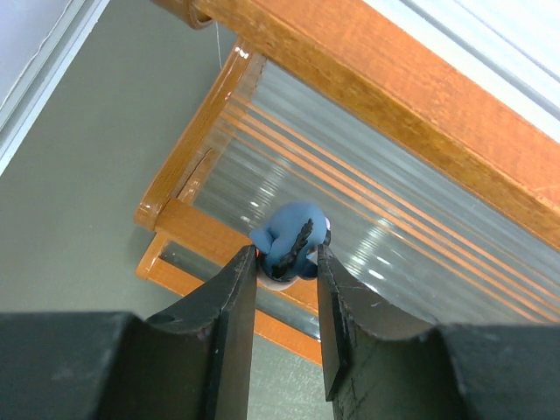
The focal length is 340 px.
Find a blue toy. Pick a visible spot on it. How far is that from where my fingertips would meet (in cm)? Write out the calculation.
Where the fingertips would meet: pixel (286, 254), depth ≈ 14.9 cm
Blue toy: pixel (286, 242), depth ≈ 14.2 cm
Ahead = object depth - fingertip depth = 14.2 - 14.9 = -0.7 cm
Right of the fingertips ≈ 0.0 cm
Down from the fingertips ≈ -0.6 cm
Straight-line distance = sqrt(ahead^2 + right^2 + down^2) = sqrt((-0.7)^2 + 0.0^2 + (-0.6)^2) = 0.9 cm
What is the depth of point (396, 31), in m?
0.071
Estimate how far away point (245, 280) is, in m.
0.105
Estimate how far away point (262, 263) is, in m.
0.146
